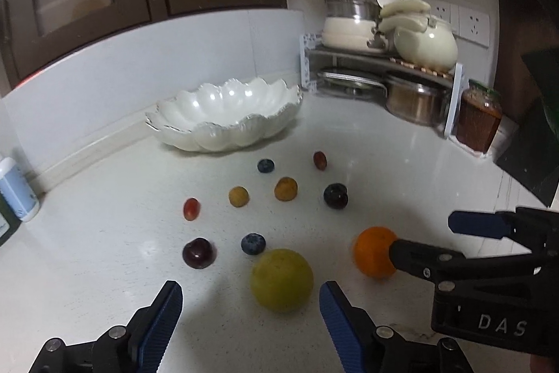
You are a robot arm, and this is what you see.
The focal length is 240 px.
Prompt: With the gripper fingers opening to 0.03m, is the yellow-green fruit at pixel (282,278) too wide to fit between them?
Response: yes

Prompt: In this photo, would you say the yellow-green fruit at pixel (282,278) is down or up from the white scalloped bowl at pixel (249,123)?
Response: down

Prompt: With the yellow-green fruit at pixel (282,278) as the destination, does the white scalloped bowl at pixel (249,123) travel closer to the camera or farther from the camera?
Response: closer

